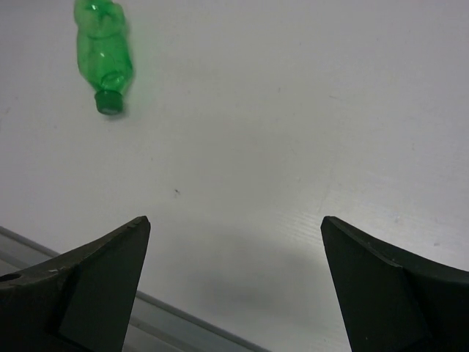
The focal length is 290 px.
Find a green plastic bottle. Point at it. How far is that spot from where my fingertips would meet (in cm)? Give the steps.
Where the fingertips would meet: at (234, 223), depth ≈ 14.9 cm
Green plastic bottle: at (105, 64), depth ≈ 35.2 cm
Ahead = object depth - fingertip depth = 35.2 - 14.9 = 20.3 cm
Right of the fingertips ≈ -16.2 cm
Down from the fingertips ≈ -16.3 cm
Distance = √(ahead² + right² + down²) = √(20.3² + (-16.2)² + (-16.3)²) = 30.7 cm
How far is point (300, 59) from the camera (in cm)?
33.9
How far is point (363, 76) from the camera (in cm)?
31.8
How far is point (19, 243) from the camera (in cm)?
35.8
